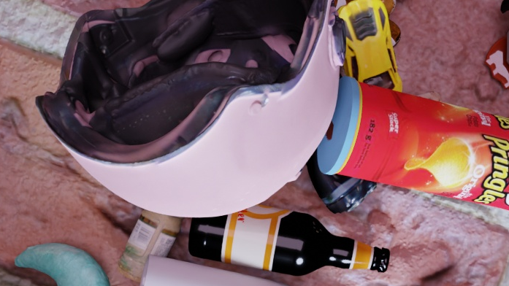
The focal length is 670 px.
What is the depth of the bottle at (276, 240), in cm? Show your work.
Edge pixels: (189, 226), (389, 259)
True span: about 18.7 cm
Span in pixels = sqrt((389 - 189)^2 + (259 - 226)^2) = 203 px
Distance = focal length * true span / span in pixels = 670 * 18.7 / 203 = 61.7 cm
